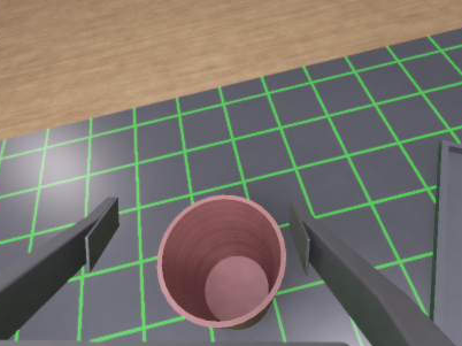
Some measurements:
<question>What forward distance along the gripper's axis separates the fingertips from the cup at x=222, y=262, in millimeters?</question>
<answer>120 millimeters forward.</answer>
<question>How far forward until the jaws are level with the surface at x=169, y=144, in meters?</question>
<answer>It's 0.228 meters.</answer>
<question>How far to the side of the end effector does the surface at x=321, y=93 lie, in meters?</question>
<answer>Something like 0.117 meters right.</answer>
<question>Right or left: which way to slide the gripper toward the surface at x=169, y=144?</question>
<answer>Left, no doubt.</answer>
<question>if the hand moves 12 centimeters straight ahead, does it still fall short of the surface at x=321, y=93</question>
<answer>yes</answer>
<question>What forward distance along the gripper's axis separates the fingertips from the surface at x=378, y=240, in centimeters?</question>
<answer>Roughly 12.1 centimeters ahead of the tips.</answer>
